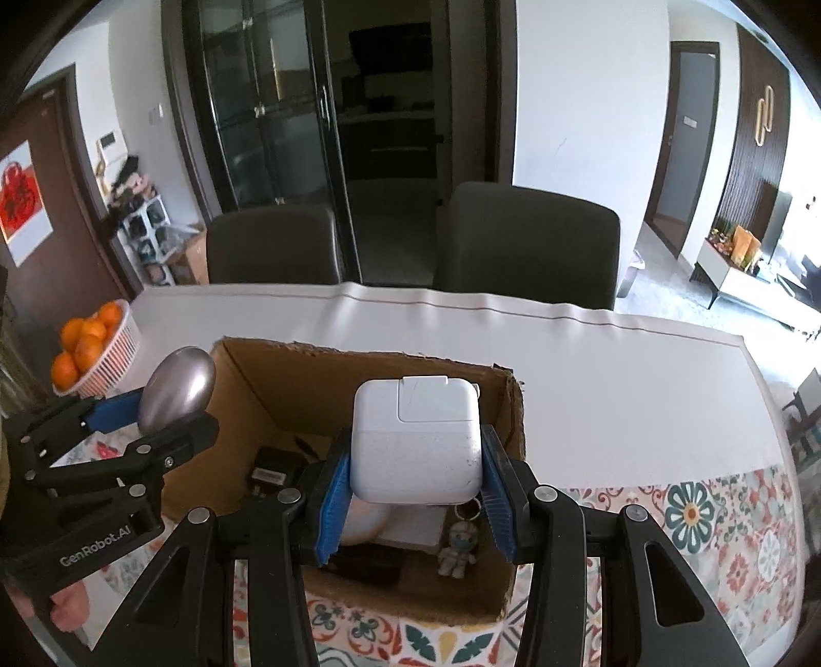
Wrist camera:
Prompt: Thinking about the small figurine keychain, would the white power adapter need to go farther away from the camera or closer to the camera to end up in the same spot?
Response: Farther.

Prompt: Is the white power adapter too wide to fit between gripper fingers opened all the way to 7 cm?
Response: No.

Prompt: As seen in the frame, should the white power adapter be carried up or down to reach the small figurine keychain?
Response: Down.

